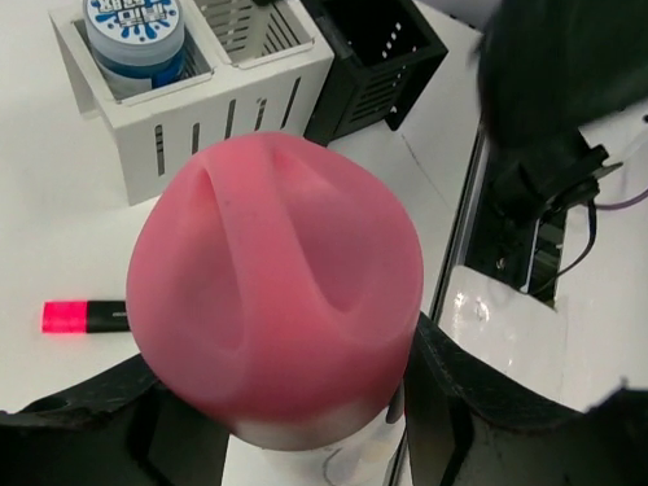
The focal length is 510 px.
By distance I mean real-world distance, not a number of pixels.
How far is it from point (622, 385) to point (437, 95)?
392 millimetres

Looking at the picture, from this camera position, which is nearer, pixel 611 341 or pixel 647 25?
pixel 647 25

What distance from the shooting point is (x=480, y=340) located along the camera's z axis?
1.656 ft

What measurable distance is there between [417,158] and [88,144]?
33.8 cm

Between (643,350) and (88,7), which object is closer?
(88,7)

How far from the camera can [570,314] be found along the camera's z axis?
0.552 m

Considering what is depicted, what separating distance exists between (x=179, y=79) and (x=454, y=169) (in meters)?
0.323

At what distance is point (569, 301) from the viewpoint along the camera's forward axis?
1.831ft

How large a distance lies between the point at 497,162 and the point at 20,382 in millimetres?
519

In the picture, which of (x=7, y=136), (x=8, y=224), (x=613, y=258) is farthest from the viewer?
(x=613, y=258)

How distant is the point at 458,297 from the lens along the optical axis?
516 mm

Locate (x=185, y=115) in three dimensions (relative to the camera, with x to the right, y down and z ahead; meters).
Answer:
(-0.104, -0.096, 0.390)

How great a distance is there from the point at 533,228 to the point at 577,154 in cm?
13.9

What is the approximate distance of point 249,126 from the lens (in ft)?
1.501

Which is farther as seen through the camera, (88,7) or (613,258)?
(613,258)

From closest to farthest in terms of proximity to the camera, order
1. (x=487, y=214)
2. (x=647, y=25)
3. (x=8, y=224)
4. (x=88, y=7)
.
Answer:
(x=647, y=25)
(x=88, y=7)
(x=8, y=224)
(x=487, y=214)

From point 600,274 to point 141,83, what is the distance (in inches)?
20.63

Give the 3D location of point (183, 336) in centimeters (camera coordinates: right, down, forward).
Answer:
(-1.9, 1.3, 7.1)

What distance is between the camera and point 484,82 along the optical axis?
5.5 cm

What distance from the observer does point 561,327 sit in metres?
0.539

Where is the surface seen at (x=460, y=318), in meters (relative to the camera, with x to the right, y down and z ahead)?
(0.138, 0.076, 0.508)

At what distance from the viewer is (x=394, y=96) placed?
51.8 centimetres

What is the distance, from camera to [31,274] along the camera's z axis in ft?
1.402
